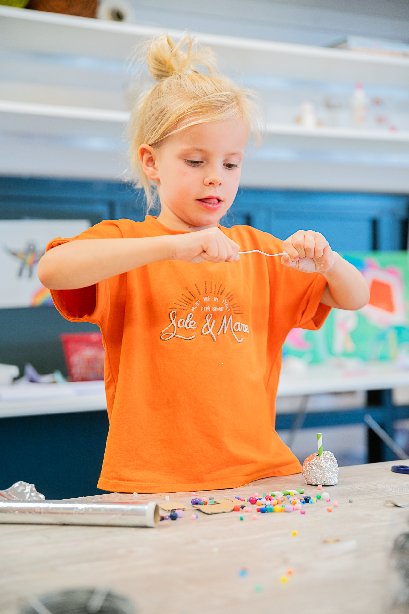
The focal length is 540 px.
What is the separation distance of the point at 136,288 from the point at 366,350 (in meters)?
1.99

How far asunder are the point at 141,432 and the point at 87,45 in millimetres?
1686

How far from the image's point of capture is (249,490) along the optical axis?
0.83 metres

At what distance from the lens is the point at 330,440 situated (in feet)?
9.36

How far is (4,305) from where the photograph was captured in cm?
228

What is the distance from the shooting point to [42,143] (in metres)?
2.27

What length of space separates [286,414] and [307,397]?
240 mm

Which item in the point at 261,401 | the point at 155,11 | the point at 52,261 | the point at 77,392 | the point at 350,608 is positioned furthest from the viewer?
the point at 155,11

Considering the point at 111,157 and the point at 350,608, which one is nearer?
the point at 350,608

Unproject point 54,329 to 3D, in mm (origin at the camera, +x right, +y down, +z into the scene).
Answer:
(-645, 97, 2330)

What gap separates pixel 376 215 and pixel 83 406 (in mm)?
1847

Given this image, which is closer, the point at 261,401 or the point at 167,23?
the point at 261,401

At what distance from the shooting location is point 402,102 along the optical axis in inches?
111

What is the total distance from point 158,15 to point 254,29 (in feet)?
1.54

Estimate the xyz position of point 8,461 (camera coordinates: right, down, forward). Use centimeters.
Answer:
(-76, 60, 212)

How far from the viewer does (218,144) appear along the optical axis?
93cm

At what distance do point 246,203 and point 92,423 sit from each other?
4.10ft

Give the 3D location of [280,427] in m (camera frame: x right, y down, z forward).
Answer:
(0.36, 0.57, 2.57)

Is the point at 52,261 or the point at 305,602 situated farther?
the point at 52,261

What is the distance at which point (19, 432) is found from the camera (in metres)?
2.12

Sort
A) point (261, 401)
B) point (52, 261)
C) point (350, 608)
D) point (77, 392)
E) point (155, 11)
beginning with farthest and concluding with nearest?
point (155, 11), point (77, 392), point (261, 401), point (52, 261), point (350, 608)

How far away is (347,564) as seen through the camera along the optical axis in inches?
20.7

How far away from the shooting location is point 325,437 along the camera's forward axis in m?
2.86
